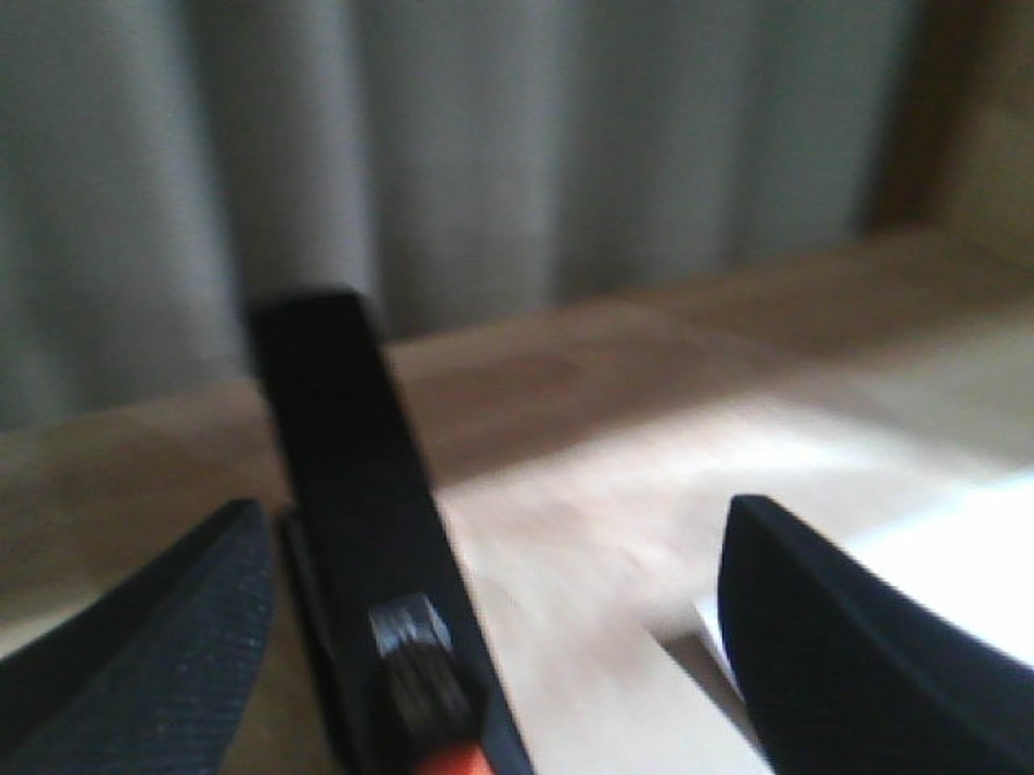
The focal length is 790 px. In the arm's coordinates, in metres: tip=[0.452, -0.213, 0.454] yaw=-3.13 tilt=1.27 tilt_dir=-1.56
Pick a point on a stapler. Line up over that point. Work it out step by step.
Stapler: pixel (349, 451)
Where the gripper would land: below the image
Error right in the image: about -0.036 m
Error up in the image: about 0.071 m
Image right, in the arm's axes = (cos(yaw), sin(yaw)) = (cos(-3.13), sin(-3.13)) = (-1.000, -0.012)
Image up, in the arm's axes = (-sin(yaw), cos(yaw)) = (0.012, -1.000)
Move = error right * image right + error up * image up = -0.036 * (-1.000, -0.012) + 0.071 * (0.012, -1.000) = (0.037, -0.071) m
Goal = tip + move = (0.452, -0.213) + (0.037, -0.071) = (0.489, -0.284) m
Distance to move = sqrt(0.037^2 + (-0.071)^2) = 0.080 m
Lined up before moving (within 0.02 m)? 0.080 >= 0.02, so no
